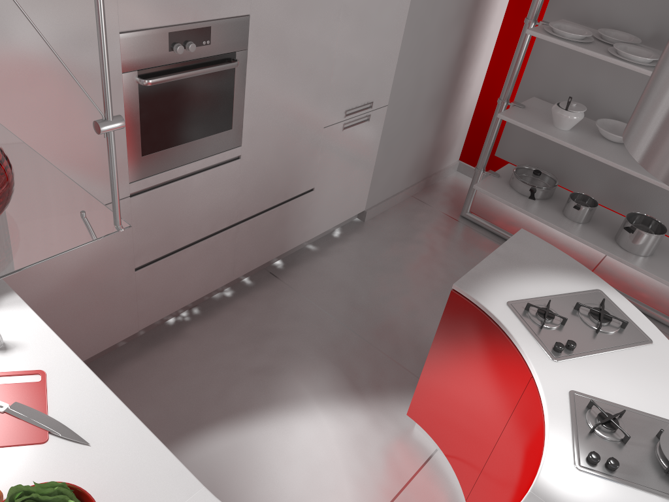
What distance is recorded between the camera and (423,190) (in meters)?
4.55

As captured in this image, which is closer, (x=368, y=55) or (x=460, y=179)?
(x=368, y=55)

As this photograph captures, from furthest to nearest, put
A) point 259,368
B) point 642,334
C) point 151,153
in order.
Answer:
point 259,368 → point 151,153 → point 642,334

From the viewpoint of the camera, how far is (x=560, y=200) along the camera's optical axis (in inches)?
153

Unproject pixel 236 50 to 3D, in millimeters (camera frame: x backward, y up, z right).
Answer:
(-2406, 832, -408)

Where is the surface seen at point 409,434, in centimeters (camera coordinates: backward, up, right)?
(-268, -85, 35)

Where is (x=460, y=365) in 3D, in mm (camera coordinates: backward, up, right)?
(-2288, -450, 499)

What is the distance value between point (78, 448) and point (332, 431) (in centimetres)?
139

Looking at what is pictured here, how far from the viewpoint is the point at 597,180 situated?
3900 millimetres

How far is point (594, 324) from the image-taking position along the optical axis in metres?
2.10

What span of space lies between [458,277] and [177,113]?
6.92 ft

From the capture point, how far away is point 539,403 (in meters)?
1.81

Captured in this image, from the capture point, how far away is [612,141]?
3.48m

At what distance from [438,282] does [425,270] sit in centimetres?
13

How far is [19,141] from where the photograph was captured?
1090 millimetres

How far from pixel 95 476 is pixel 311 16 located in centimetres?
210

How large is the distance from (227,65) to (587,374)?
1776mm

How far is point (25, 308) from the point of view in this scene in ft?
5.77

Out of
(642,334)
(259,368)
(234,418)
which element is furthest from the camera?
(259,368)

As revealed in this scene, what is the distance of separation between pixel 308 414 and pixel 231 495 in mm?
520

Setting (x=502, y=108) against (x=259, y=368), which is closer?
(x=259, y=368)

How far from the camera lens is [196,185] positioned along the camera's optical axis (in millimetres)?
2613

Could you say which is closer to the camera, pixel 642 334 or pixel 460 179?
pixel 642 334
